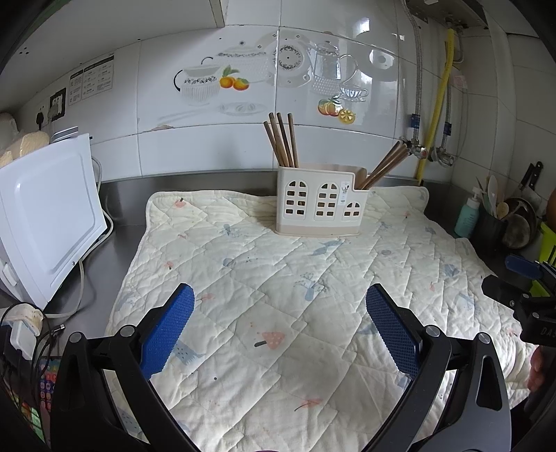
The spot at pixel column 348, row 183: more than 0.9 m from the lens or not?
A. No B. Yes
A

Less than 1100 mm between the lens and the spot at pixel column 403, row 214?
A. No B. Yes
B

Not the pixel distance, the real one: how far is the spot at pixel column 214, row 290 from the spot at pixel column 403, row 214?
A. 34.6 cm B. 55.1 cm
B

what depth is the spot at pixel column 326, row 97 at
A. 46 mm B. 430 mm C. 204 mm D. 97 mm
B

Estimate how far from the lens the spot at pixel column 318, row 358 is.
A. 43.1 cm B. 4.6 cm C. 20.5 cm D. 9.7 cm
C

